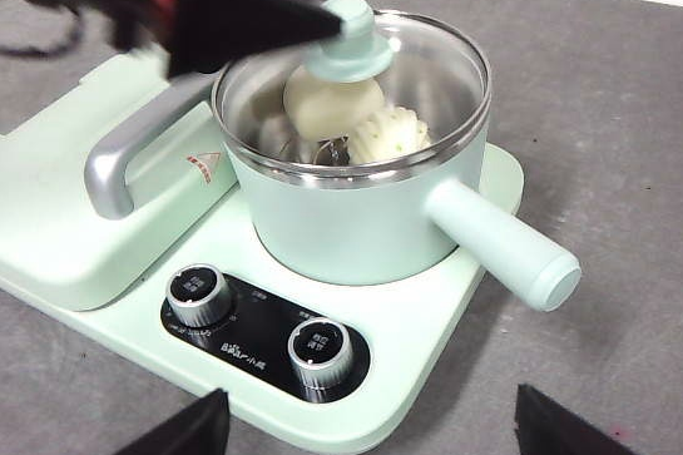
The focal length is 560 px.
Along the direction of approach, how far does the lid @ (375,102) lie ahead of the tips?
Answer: Still 0.280 metres.
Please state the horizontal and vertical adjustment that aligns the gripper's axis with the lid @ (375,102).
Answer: The gripper should go 0.003 metres to the right and 0.041 metres up.
